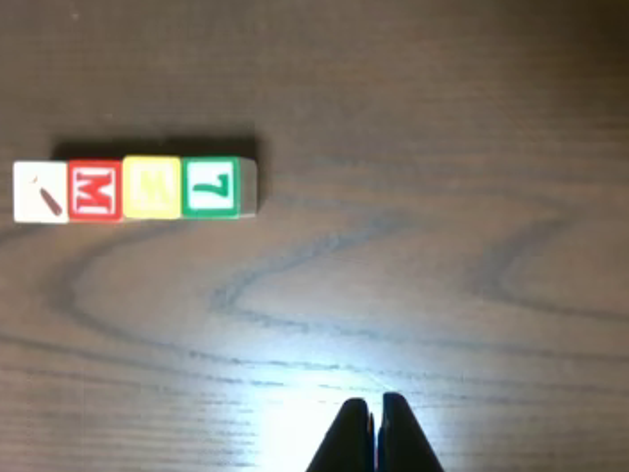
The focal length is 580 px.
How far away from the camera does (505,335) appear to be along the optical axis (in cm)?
29.3

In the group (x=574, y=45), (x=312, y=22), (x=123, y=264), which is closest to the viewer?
(x=574, y=45)

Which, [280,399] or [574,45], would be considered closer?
[574,45]

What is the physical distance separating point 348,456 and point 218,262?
257 millimetres

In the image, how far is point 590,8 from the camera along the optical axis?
0.275 metres

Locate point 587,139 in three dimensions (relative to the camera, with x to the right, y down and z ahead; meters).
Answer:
(0.137, -0.048, 0.279)

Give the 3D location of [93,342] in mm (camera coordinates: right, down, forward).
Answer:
(-124, 61, 339)

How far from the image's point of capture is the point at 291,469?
0.321 m

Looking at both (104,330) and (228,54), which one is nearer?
(228,54)

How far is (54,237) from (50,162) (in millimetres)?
54

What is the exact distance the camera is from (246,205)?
0.974 feet

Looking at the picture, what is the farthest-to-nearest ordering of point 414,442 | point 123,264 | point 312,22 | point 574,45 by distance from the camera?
point 123,264
point 312,22
point 574,45
point 414,442

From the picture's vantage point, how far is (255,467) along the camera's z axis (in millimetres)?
325

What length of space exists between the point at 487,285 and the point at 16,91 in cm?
28.2

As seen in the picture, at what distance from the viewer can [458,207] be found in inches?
11.59

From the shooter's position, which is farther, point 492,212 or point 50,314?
point 50,314

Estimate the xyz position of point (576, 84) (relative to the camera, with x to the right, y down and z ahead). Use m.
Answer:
(0.132, -0.076, 0.279)

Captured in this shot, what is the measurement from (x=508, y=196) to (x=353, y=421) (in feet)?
0.761

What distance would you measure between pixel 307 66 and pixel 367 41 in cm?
3.4

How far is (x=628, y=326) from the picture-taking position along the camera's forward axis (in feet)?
0.920

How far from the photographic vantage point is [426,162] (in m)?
0.296

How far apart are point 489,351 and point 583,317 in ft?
0.167

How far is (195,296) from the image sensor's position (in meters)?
0.326
